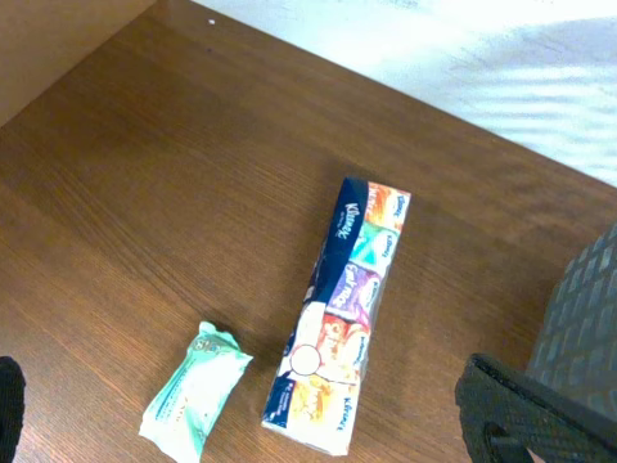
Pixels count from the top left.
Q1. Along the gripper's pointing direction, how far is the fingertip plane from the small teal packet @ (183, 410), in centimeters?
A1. 18.6

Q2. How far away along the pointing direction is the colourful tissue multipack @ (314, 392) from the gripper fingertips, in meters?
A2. 0.188

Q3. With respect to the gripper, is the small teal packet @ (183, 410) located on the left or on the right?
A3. left

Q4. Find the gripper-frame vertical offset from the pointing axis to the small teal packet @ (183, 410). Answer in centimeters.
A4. down 22.6

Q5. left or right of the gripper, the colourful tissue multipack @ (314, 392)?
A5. right

